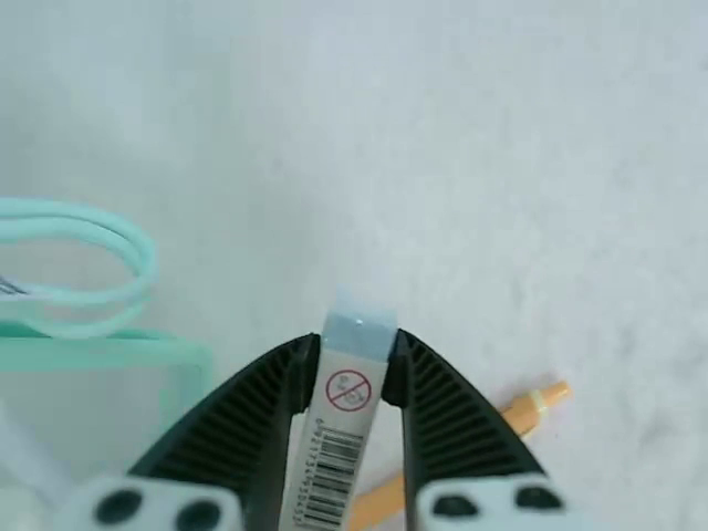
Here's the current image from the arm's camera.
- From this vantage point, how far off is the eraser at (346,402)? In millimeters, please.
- The eraser at (346,402) sits about 126mm away.
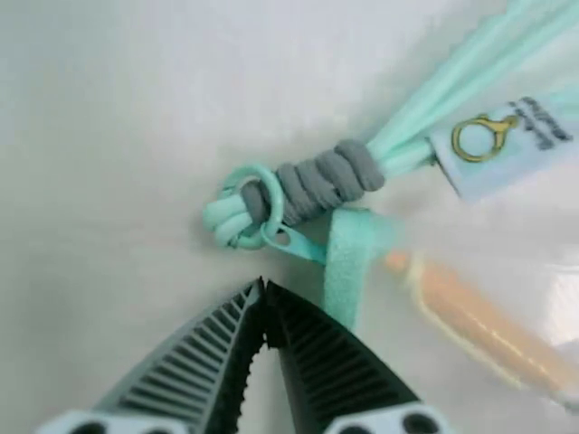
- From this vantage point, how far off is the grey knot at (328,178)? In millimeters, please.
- The grey knot at (328,178) sits about 135mm away.
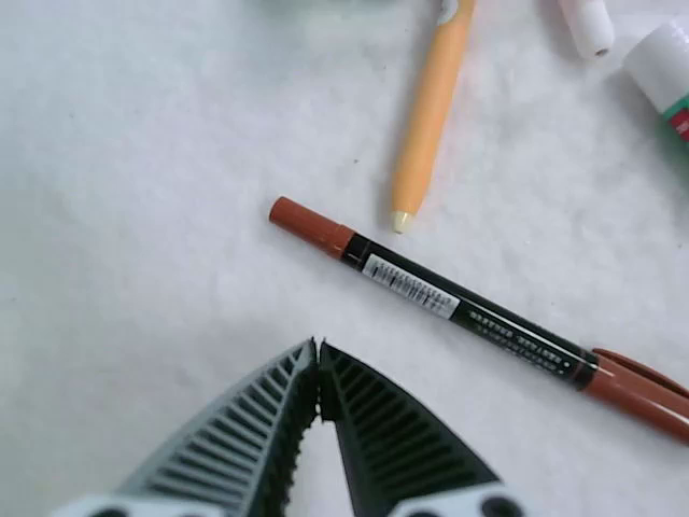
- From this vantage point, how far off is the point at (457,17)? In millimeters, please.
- The point at (457,17) sits about 167mm away.
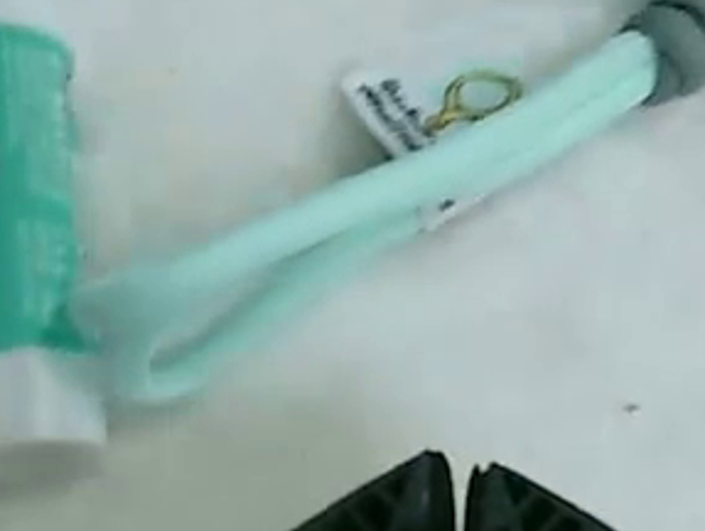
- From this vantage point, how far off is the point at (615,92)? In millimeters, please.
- The point at (615,92) sits about 196mm away.
